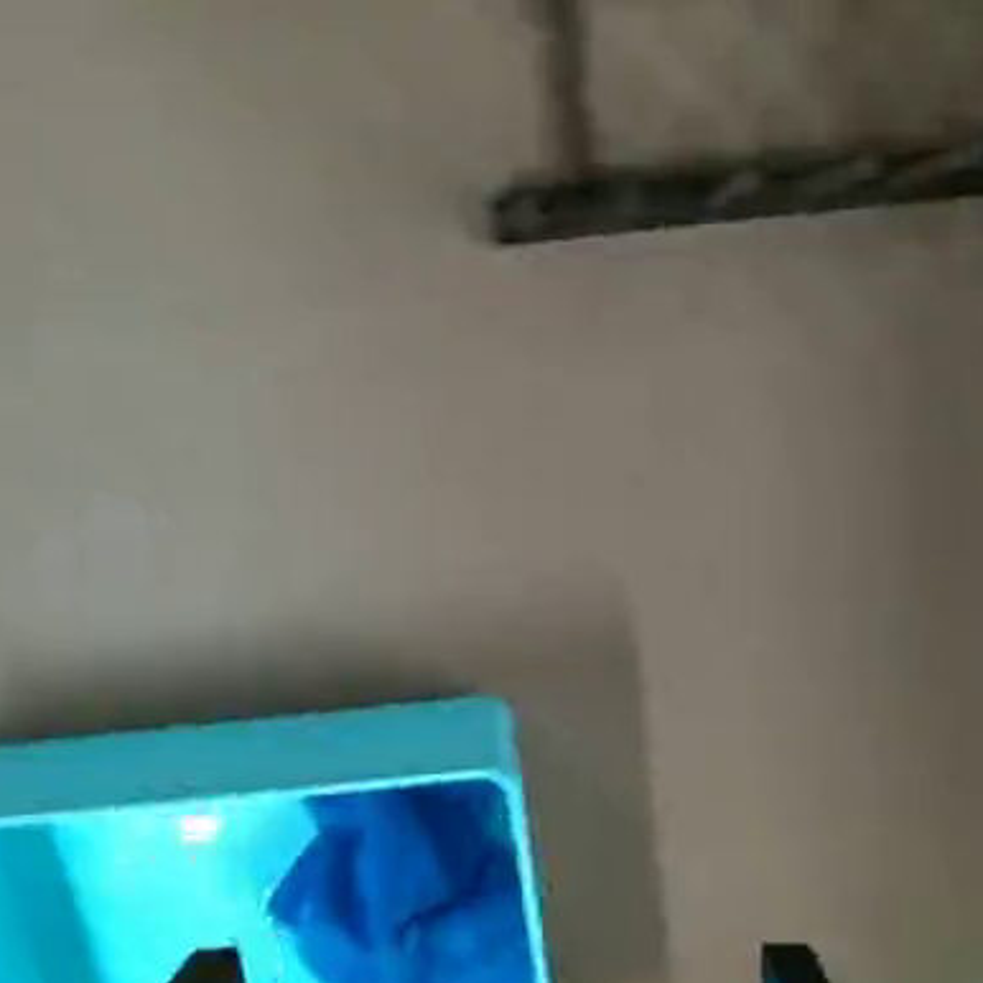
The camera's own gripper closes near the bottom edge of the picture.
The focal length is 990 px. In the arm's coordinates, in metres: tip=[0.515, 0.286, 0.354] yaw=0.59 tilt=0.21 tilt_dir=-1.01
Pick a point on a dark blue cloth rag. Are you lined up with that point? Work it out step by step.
Dark blue cloth rag: pixel (401, 902)
Spot straight below the gripper: (554, 497)
Error right in the picture ≈ -0.079 m
Error up in the picture ≈ -0.192 m
Picture right, in the arm's axes = (cos(yaw), sin(yaw)) = (cos(0.59), sin(0.59)) = (0.831, 0.556)
Picture up, in the arm's axes = (-sin(yaw), cos(yaw)) = (-0.556, 0.831)
Move = error right * picture right + error up * picture up = -0.079 * (0.831, 0.556) + (-0.192) * (-0.556, 0.831) = (0.041, -0.203) m
Goal = tip + move = (0.515, 0.286) + (0.041, -0.203) = (0.556, 0.083) m
Distance to move = sqrt(0.041^2 + (-0.203)^2) = 0.207 m
Lined up (within 0.02 m)? 0.207 >= 0.02, so no
